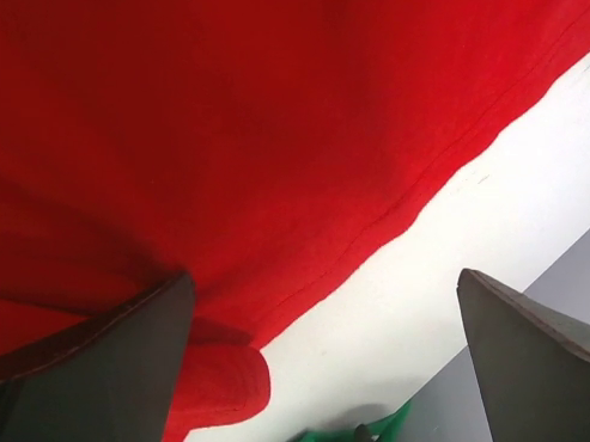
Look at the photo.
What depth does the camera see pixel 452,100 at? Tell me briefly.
Depth: 0.16 m.

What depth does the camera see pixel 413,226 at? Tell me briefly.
Depth: 0.21 m.

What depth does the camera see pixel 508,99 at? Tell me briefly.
Depth: 0.18 m.

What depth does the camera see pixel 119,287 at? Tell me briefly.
Depth: 0.14 m.

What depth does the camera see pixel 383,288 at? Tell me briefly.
Depth: 0.23 m.

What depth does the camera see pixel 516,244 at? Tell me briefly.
Depth: 0.29 m.

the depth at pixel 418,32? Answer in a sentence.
Its depth is about 0.13 m.

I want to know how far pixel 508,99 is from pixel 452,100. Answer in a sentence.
The distance is about 0.03 m.

